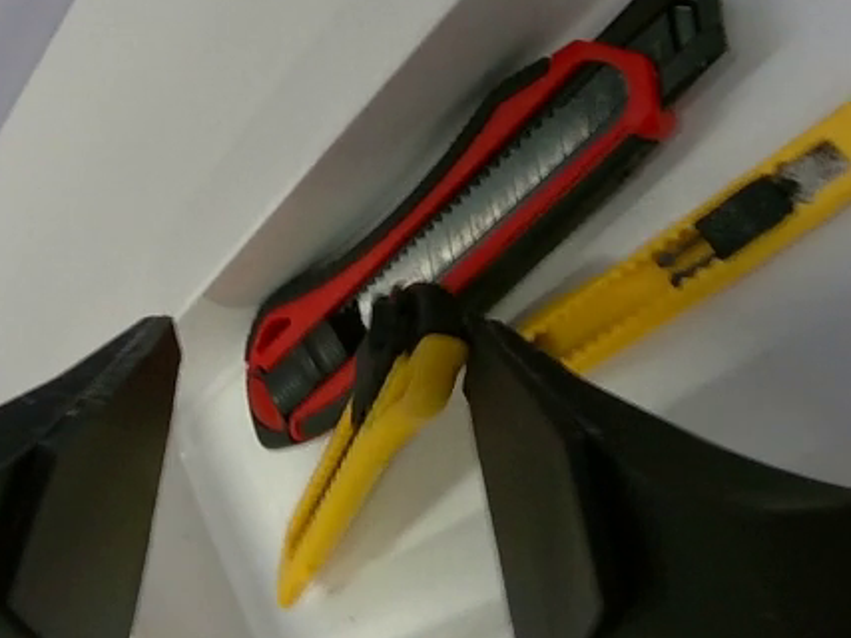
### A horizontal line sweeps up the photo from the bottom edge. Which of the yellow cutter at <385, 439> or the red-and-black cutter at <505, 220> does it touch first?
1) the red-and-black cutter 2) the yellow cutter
2

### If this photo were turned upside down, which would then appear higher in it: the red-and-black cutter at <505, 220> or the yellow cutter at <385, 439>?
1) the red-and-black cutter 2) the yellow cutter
2

